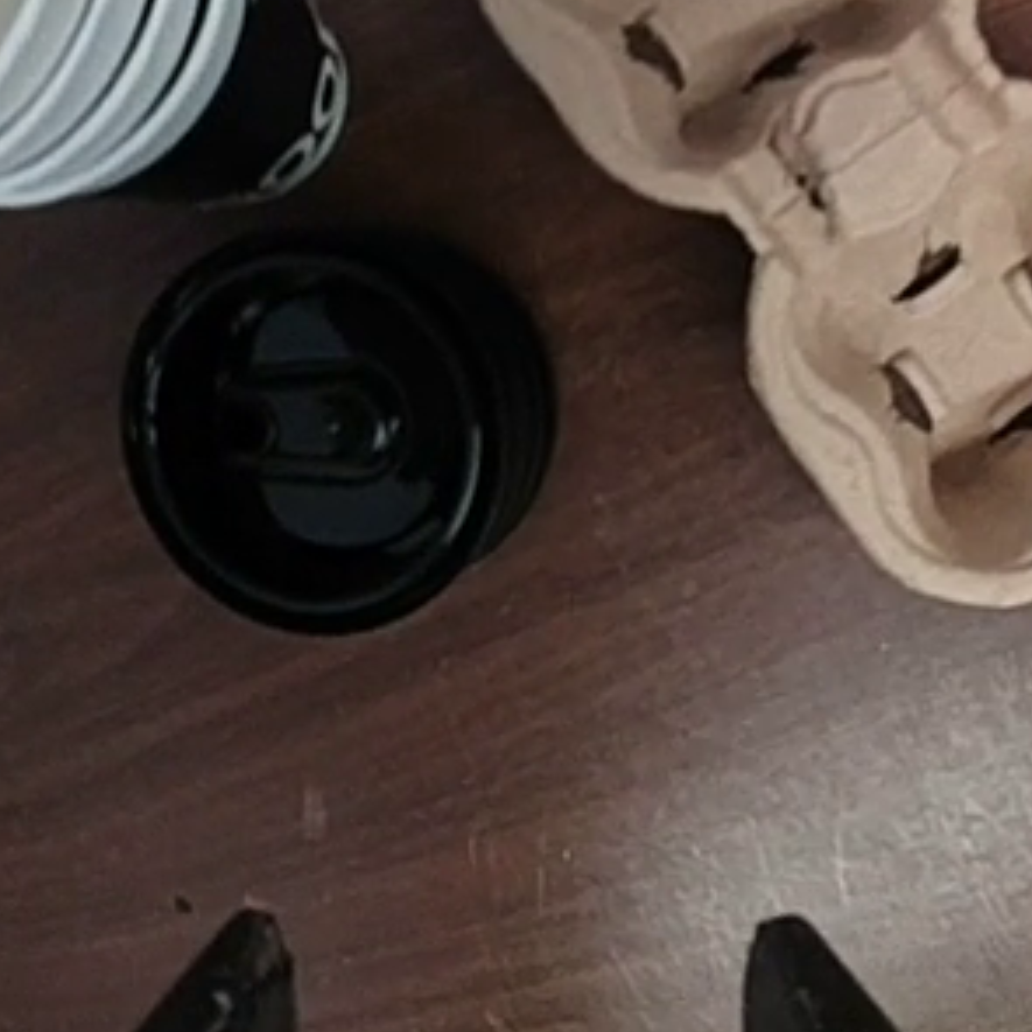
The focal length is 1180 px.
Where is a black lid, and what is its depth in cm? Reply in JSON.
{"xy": [341, 442], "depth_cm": 26.3}
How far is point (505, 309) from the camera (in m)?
0.296
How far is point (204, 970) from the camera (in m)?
0.081
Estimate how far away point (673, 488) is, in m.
0.302
